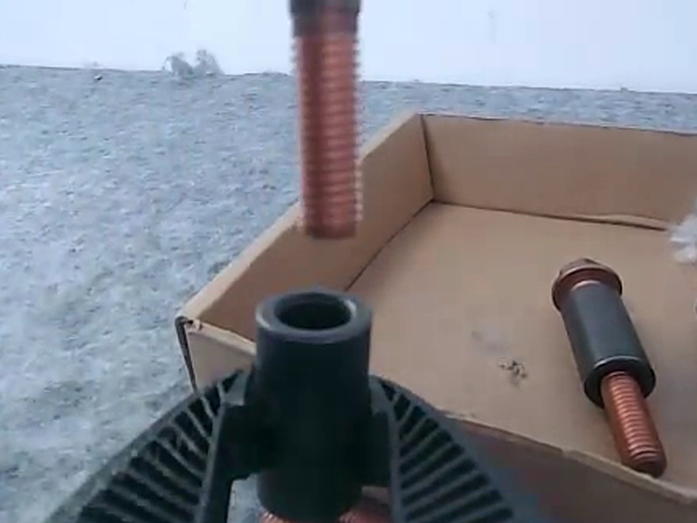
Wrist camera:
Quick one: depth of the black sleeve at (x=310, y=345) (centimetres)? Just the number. 10.4
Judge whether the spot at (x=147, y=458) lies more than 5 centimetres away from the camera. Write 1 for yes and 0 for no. 1
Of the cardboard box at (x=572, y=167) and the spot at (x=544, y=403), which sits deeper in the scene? cardboard box at (x=572, y=167)
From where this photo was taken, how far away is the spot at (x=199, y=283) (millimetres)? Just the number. 272
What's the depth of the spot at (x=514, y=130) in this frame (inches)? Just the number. 10.7
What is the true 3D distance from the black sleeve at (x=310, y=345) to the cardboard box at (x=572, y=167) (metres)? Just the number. 0.193
